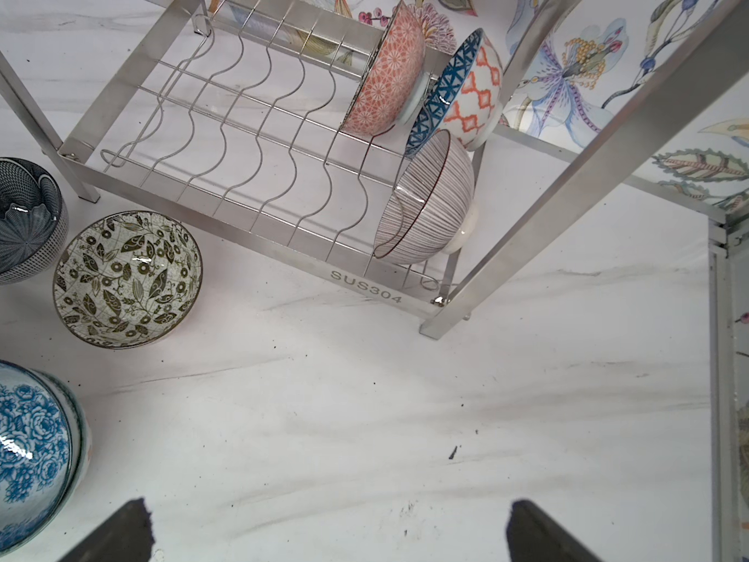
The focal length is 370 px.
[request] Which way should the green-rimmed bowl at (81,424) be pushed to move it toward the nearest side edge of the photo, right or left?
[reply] Left
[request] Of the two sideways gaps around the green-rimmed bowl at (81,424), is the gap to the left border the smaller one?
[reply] Yes
